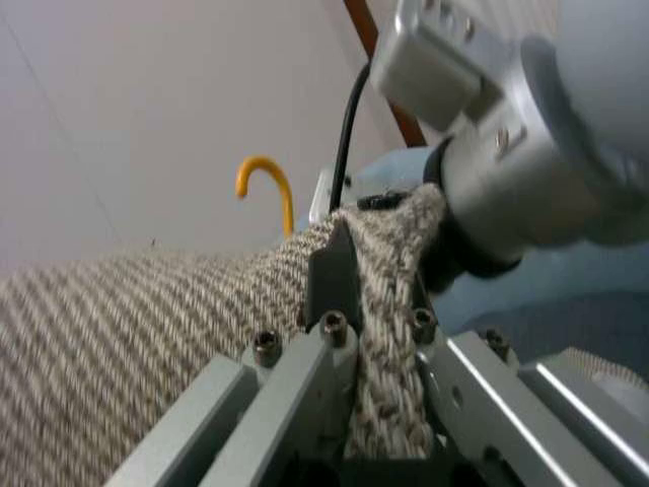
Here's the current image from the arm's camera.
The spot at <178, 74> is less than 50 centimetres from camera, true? No.
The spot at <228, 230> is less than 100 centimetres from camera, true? Yes.
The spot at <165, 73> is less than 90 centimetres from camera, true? Yes.
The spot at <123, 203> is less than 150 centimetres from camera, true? Yes.
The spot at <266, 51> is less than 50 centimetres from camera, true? No.
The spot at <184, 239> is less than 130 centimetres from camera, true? Yes.
